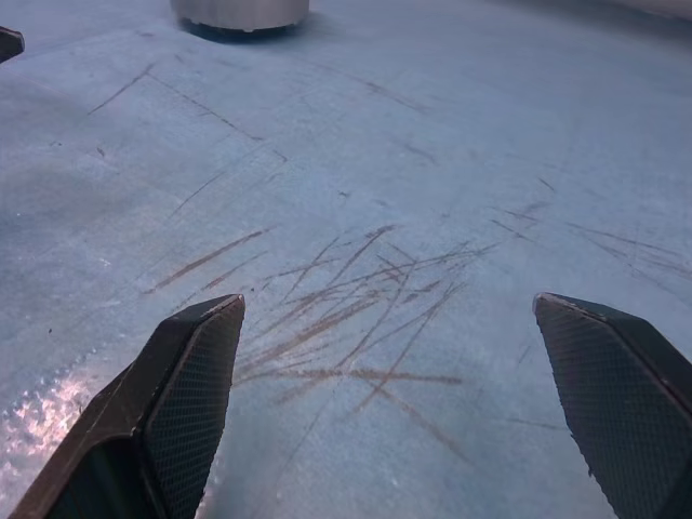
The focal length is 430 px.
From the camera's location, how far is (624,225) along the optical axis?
183 millimetres

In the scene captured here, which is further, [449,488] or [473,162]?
[473,162]

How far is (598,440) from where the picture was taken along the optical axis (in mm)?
79

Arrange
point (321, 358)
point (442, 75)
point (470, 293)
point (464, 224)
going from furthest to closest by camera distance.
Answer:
point (442, 75) → point (464, 224) → point (470, 293) → point (321, 358)

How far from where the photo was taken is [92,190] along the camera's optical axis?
0.168 m

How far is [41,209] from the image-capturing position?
15.8 cm

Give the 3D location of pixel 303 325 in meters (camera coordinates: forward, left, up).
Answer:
(0.133, 0.011, -0.020)

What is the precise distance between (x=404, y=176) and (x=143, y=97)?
14.4 cm

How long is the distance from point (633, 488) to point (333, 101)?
8.54 inches

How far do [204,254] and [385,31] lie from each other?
0.257m

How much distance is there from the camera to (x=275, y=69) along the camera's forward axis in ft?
0.847

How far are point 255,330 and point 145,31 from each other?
0.252 metres

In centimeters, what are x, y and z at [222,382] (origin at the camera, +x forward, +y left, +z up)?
(8.9, 2.5, -2.5)

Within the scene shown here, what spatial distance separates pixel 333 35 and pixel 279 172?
0.175 m

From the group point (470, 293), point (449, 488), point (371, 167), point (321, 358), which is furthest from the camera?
point (371, 167)

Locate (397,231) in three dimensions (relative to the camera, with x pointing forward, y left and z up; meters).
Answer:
(0.167, -0.023, 0.011)

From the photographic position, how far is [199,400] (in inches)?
2.98

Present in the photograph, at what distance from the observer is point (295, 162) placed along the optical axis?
19.4cm

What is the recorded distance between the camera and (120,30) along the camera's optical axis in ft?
0.912

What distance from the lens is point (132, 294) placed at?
0.135m

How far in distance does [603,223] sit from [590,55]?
0.222m

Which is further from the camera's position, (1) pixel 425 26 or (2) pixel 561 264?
(1) pixel 425 26

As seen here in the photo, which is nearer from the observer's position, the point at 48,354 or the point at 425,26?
the point at 48,354
